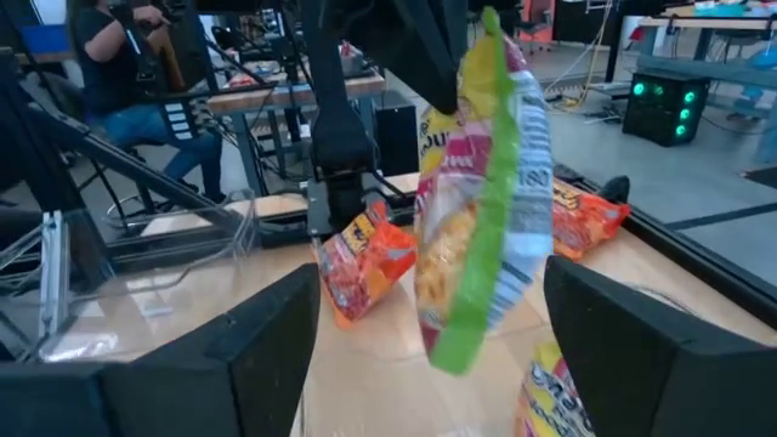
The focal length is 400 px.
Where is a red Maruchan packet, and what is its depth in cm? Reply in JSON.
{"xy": [368, 254], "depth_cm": 43.7}
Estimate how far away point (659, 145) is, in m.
2.786
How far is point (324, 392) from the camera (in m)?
0.347
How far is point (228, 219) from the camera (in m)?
0.545
